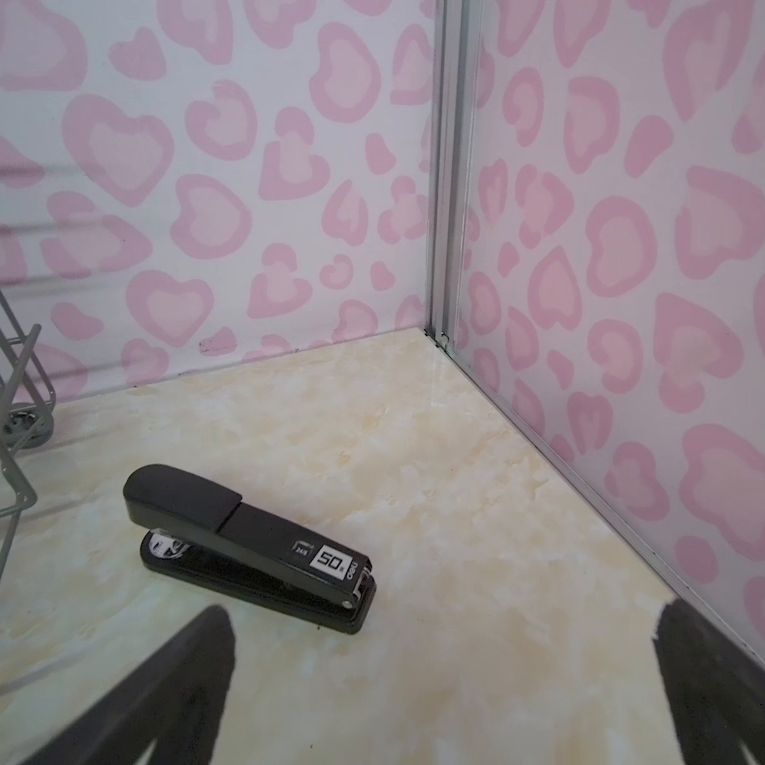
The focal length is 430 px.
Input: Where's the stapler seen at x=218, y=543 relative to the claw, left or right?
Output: My answer: left.
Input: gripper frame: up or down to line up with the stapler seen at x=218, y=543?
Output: Move the gripper down.
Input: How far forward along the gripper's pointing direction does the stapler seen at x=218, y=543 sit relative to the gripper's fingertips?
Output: 11.5 centimetres ahead.
